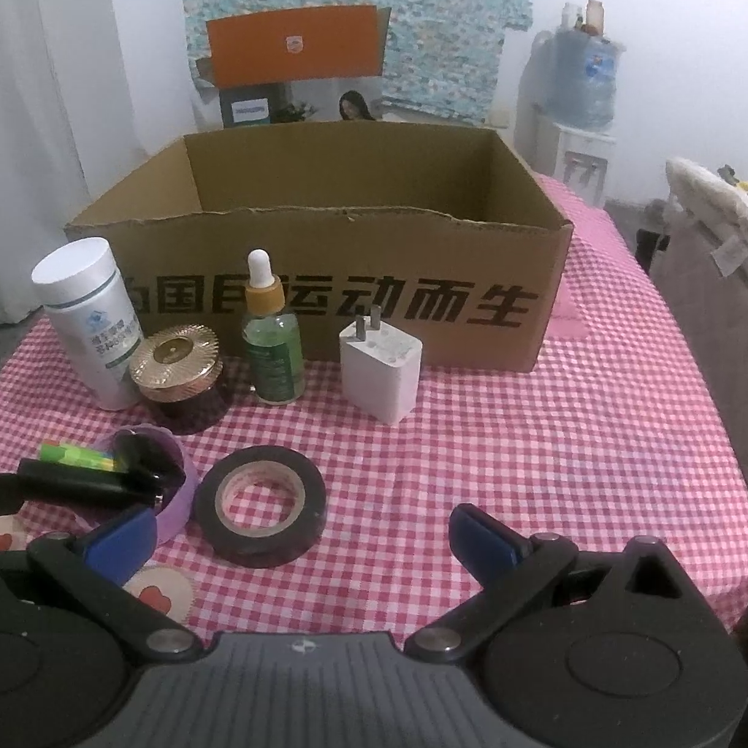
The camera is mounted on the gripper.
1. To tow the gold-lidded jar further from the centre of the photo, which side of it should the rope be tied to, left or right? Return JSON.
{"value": "left"}
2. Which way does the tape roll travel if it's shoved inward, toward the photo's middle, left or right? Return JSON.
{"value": "right"}
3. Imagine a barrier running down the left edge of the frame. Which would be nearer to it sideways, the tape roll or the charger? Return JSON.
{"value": "the tape roll"}
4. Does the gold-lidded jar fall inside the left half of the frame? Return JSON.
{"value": "yes"}
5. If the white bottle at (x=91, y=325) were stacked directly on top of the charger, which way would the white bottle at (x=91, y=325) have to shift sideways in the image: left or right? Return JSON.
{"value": "right"}
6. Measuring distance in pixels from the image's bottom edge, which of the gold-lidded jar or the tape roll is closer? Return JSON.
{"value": "the tape roll"}
